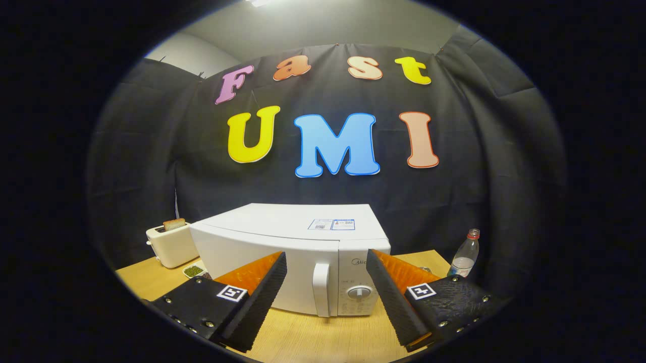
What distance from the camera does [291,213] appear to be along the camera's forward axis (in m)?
0.383

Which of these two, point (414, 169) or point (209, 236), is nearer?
point (209, 236)

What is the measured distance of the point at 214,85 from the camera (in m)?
0.720

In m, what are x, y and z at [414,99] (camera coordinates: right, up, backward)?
(0.411, 0.485, -0.600)

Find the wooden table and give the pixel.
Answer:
(313,338)

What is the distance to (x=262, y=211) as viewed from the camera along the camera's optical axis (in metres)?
0.400

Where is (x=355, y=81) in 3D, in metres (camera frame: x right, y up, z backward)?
(0.131, 0.594, -0.635)

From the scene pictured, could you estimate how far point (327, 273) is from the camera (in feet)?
0.657

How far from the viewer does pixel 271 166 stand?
70.5 centimetres

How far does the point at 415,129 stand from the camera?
1.990ft

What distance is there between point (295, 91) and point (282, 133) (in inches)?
10.64

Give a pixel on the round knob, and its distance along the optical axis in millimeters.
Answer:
[359, 291], 200 millimeters

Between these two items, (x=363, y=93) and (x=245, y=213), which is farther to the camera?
(x=363, y=93)

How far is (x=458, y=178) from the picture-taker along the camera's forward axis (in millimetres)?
560

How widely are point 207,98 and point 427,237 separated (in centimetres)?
156.9

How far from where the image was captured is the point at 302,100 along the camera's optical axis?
672 millimetres

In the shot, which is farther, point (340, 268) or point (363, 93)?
point (363, 93)

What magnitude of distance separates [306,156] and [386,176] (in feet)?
1.135

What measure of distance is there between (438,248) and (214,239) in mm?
831
